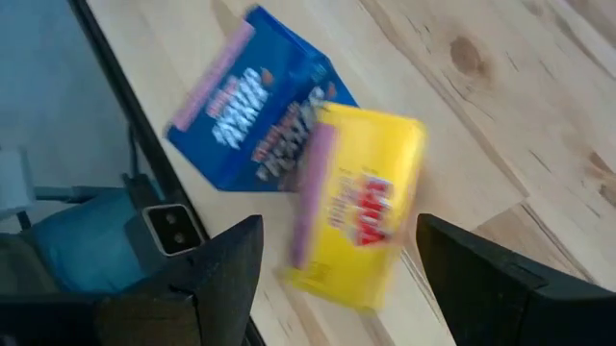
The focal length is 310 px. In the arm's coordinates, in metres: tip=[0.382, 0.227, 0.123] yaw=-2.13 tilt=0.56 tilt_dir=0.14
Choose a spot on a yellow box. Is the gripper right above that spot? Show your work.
Yellow box: at (361, 208)
Spot straight below the gripper: (343, 226)
Error right in the picture ≈ 0.006 m
Error up in the picture ≈ 0.007 m
Picture right, in the arm's axes = (cos(yaw), sin(yaw)) = (cos(-2.13), sin(-2.13)) = (-0.531, -0.848)
Picture up, in the arm's axes = (-sin(yaw), cos(yaw)) = (0.848, -0.531)
Move = error right * picture right + error up * picture up = 0.006 * (-0.531, -0.848) + 0.007 * (0.848, -0.531) = (0.003, -0.009) m
New position = tip + move = (0.382, 0.227) + (0.003, -0.009) = (0.385, 0.218) m
Length of the move = sqrt(0.003^2 + (-0.009)^2) = 0.009 m
Lined up (within 0.02 m)? 0.009 < 0.02, so yes
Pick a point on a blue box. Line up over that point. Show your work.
Blue box: at (252, 101)
Spot straight below the gripper: (343, 226)
Error right in the picture ≈ -0.038 m
Error up in the picture ≈ 0.048 m
Picture right, in the arm's axes = (cos(yaw), sin(yaw)) = (cos(-2.13), sin(-2.13)) = (-0.531, -0.848)
Picture up, in the arm's axes = (-sin(yaw), cos(yaw)) = (0.848, -0.531)
Move = error right * picture right + error up * picture up = -0.038 * (-0.531, -0.848) + 0.048 * (0.848, -0.531) = (0.061, 0.007) m
New position = tip + move = (0.382, 0.227) + (0.061, 0.007) = (0.443, 0.234) m
Length of the move = sqrt(0.061^2 + 0.007^2) = 0.061 m
Lined up to begin with (within 0.02 m)? 0.061 >= 0.02, so no
